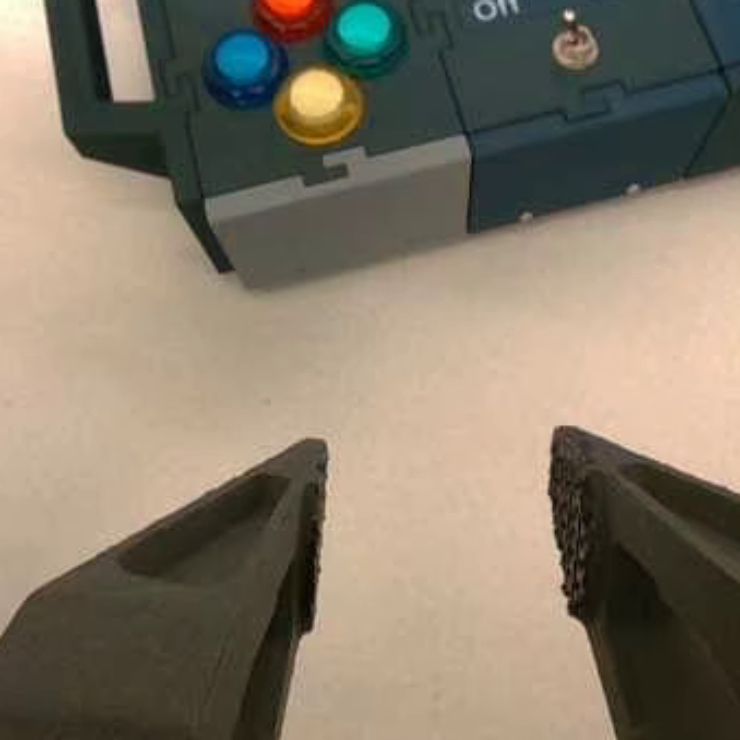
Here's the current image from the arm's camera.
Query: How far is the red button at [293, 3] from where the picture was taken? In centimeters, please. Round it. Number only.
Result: 35
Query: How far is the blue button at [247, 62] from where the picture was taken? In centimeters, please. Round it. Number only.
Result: 34
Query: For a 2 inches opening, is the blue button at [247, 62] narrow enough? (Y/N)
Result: Y
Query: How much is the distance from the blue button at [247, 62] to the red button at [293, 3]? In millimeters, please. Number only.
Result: 30
